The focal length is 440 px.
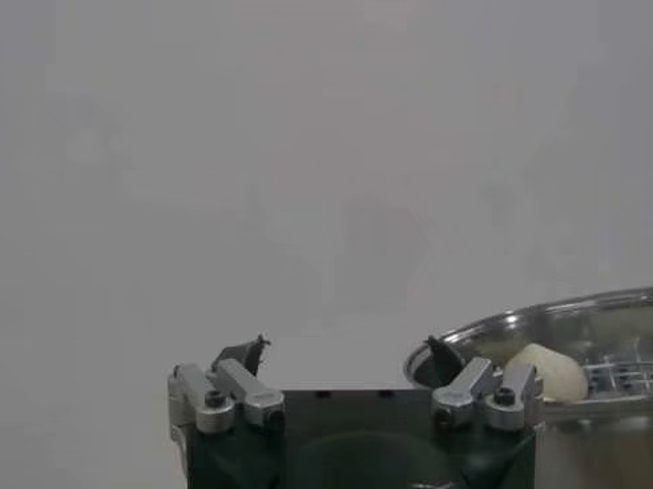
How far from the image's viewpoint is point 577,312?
44.4 cm

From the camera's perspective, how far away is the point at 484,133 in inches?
26.94

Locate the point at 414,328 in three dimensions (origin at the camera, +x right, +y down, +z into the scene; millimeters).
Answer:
(130, 125, 647)

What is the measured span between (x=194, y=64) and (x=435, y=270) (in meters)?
0.451

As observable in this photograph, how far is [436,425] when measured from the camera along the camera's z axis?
0.513 ft

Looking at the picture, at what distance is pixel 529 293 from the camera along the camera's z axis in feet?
2.251

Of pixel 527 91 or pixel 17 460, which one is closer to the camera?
pixel 17 460

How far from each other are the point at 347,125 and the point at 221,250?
0.836 feet

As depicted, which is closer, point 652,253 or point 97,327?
point 97,327

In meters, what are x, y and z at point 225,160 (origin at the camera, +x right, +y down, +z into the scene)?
(-0.139, -0.116, 0.603)

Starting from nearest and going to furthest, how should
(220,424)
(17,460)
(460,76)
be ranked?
(220,424)
(17,460)
(460,76)

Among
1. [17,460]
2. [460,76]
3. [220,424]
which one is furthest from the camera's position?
[460,76]

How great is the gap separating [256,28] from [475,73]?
1.117ft

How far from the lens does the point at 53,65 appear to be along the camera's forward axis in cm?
56.3

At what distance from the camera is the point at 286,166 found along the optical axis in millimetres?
619

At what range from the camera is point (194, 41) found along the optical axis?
59.7 cm

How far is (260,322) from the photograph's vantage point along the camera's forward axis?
60.7 cm

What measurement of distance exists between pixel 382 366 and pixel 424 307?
0.350 feet

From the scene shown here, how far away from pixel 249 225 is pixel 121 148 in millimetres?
196

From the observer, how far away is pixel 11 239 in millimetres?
553

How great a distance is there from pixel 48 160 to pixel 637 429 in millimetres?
651

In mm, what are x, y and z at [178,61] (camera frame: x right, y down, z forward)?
(-201, -249, 593)
